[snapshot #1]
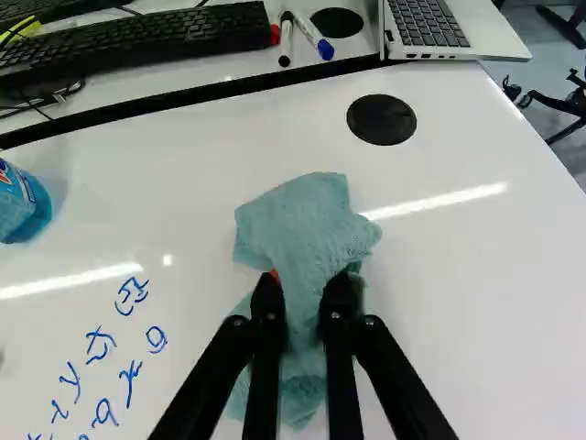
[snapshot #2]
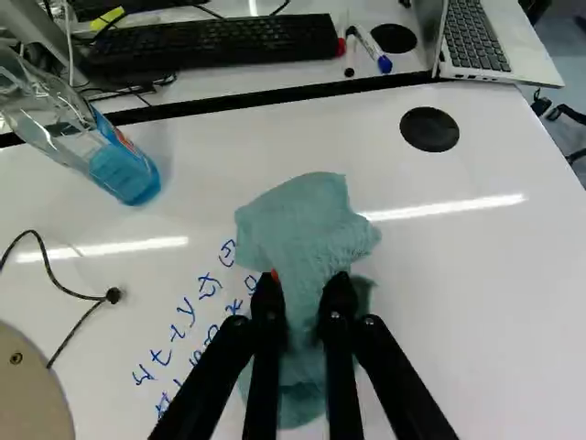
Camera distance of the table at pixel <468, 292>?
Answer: 257 mm
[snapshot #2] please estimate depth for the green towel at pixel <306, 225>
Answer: 144 mm
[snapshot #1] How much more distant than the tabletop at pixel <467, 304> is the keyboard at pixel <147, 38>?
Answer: 103 mm
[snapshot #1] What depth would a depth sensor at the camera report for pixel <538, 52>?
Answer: 1550 mm
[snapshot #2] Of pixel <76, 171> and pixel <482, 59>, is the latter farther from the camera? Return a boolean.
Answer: true
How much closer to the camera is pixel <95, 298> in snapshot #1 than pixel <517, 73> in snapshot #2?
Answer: 150 mm
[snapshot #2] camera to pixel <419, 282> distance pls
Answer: 262 mm
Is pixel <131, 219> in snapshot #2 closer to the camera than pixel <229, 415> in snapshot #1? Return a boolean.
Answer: false
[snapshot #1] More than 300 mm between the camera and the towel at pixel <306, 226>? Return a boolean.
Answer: false
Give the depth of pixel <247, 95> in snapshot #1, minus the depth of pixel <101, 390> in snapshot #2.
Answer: 81 mm
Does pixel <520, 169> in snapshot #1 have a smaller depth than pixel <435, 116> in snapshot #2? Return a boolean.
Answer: true
